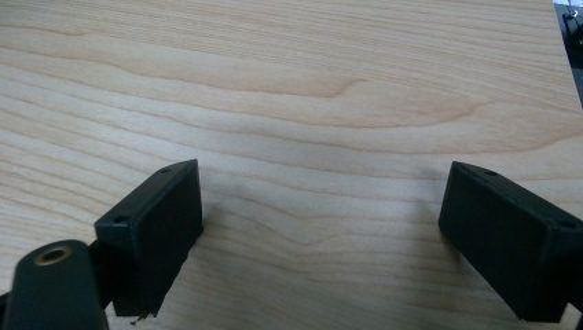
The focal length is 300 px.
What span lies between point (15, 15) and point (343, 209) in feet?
0.63

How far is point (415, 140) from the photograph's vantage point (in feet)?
0.38

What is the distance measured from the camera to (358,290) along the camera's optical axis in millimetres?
92

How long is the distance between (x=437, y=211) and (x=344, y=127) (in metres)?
0.05

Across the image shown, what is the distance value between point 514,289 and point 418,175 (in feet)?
0.17

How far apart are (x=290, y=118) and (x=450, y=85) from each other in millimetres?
71

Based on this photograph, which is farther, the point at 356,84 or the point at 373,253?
the point at 356,84

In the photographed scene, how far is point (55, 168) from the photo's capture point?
113mm

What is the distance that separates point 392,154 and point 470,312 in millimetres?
57

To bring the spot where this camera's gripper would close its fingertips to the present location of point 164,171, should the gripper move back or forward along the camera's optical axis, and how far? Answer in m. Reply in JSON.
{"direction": "back", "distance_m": 0.031}

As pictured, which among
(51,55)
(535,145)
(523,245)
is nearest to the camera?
(523,245)

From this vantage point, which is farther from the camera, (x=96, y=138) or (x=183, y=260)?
(x=96, y=138)

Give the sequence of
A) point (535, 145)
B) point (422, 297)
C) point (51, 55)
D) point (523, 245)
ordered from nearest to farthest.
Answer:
point (523, 245), point (422, 297), point (535, 145), point (51, 55)

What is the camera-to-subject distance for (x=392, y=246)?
0.10m

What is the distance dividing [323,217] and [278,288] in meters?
0.03

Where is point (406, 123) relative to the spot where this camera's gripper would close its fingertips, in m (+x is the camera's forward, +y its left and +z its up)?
(0.008, -0.038, 0.023)

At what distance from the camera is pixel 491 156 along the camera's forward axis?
0.11 meters

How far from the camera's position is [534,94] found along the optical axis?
127 mm

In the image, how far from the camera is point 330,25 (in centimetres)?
14.8

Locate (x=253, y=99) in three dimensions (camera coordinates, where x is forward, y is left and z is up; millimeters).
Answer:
(127, 16, 28)

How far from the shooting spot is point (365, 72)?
5.25 inches

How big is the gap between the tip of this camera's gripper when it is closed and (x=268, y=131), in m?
0.03

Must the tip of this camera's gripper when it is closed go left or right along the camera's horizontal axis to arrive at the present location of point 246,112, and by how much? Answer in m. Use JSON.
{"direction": "left", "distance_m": 0.027}

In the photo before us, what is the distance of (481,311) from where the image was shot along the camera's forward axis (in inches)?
3.52

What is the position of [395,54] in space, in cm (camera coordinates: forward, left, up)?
(13.8, -4.8, 5.1)

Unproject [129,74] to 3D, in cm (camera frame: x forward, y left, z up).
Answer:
(13.4, 7.3, 4.1)

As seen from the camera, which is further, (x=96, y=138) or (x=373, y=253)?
(x=96, y=138)
